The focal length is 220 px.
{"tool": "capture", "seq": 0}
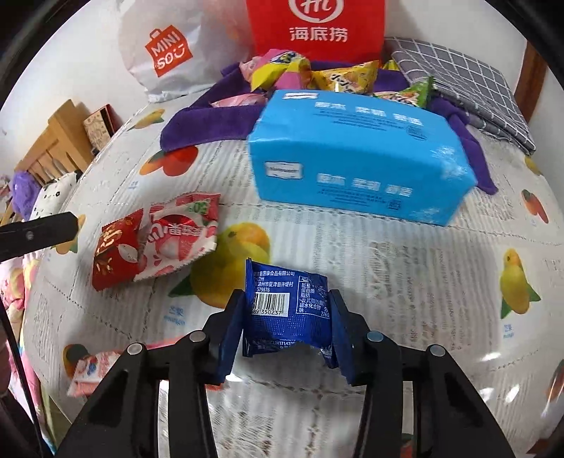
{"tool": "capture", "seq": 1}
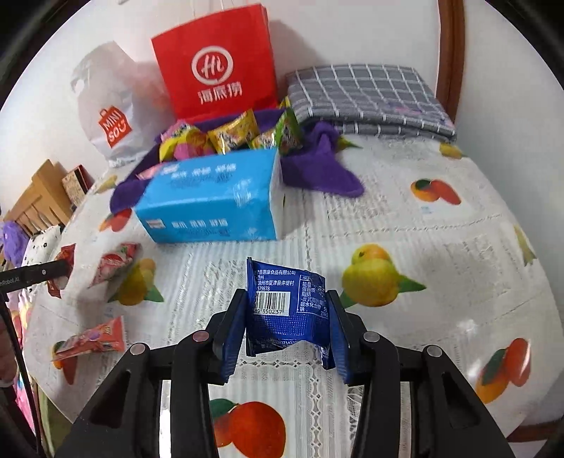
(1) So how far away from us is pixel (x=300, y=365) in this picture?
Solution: 0.139 m
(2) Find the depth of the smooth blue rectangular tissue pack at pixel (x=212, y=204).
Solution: 0.184 m
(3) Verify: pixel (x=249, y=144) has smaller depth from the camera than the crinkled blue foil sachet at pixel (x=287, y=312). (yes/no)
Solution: no
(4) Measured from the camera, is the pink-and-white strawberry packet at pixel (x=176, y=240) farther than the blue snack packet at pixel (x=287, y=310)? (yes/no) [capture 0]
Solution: yes
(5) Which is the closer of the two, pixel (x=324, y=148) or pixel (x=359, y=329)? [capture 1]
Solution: pixel (x=359, y=329)
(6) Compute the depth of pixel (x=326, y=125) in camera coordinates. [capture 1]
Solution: 0.301 m
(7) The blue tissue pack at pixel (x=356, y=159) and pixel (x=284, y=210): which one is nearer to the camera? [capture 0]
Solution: the blue tissue pack at pixel (x=356, y=159)
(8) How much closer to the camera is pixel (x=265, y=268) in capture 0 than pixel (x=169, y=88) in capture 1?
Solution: 0.211 m
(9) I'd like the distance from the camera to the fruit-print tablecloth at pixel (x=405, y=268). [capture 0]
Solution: 0.129 m
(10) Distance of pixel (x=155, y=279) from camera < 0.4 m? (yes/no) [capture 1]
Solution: yes
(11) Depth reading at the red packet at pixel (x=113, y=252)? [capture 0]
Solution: 0.124 m
